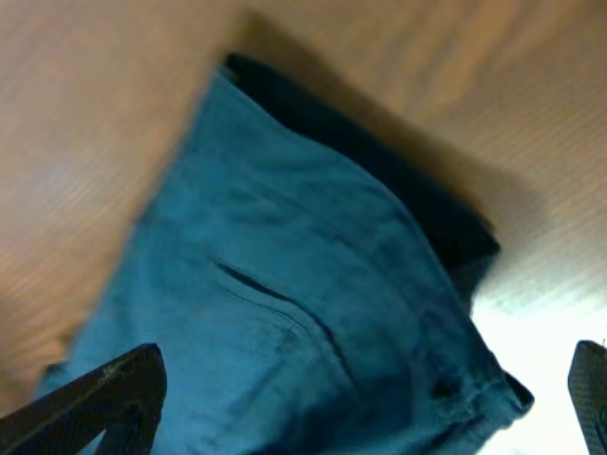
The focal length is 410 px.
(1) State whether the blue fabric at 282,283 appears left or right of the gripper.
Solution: Going by the photo, left.
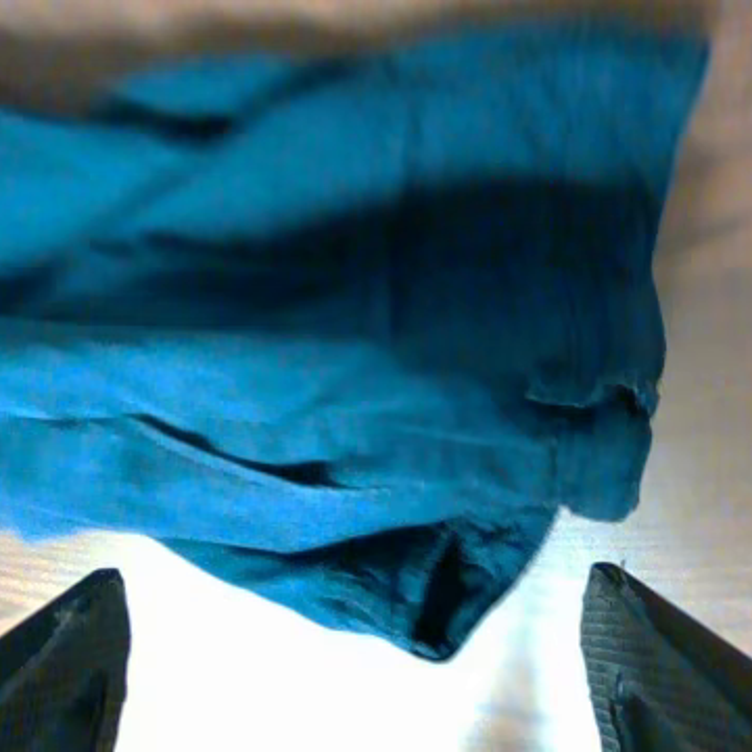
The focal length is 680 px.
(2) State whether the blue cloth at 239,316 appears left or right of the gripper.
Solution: Going by the photo, left.
